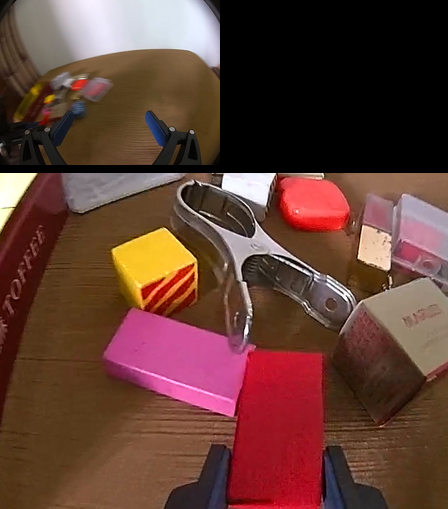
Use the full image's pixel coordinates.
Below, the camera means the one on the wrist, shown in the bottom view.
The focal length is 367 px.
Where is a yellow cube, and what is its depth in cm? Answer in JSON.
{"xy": [155, 270], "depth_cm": 14.7}
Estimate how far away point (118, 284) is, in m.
0.174
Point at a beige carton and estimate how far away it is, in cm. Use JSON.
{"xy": [406, 344], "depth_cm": 12.7}
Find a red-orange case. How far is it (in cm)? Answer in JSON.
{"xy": [313, 204], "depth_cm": 21.7}
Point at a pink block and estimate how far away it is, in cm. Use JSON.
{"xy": [173, 363], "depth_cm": 14.1}
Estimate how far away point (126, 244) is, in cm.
15.2
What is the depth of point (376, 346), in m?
0.137
